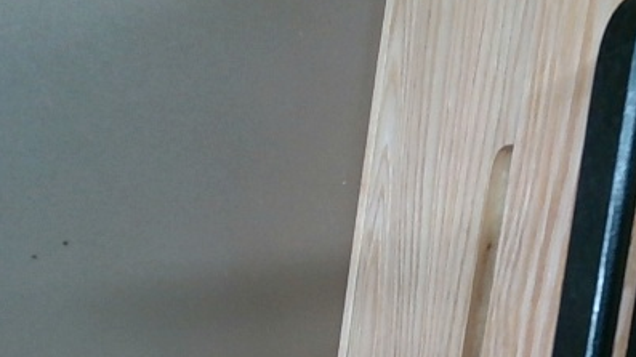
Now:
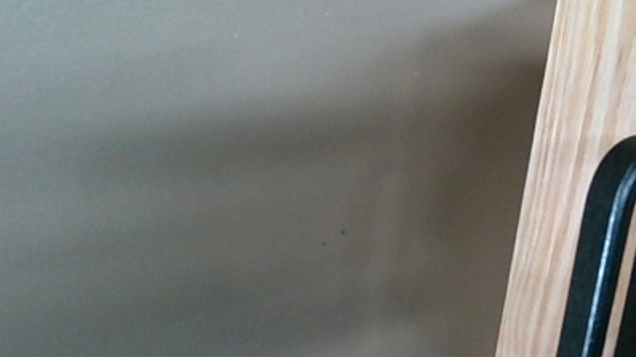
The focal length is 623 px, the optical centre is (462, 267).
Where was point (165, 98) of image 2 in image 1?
out of view
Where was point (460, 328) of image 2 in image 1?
out of view
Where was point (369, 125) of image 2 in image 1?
[90, 106]
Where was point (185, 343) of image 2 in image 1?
out of view
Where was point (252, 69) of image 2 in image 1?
out of view
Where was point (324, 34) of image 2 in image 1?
out of view
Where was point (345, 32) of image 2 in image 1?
out of view
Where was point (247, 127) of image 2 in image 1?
out of view
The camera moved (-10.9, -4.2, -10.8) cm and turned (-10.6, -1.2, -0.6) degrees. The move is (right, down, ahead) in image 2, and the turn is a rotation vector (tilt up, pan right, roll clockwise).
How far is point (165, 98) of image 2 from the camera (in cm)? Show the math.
Same point in image 1: out of view, so can't triangulate
Estimated depth ≈ 32.3 cm
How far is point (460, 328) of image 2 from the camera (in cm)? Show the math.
Same point in image 1: out of view, so can't triangulate
Estimated depth ≈ 46.8 cm
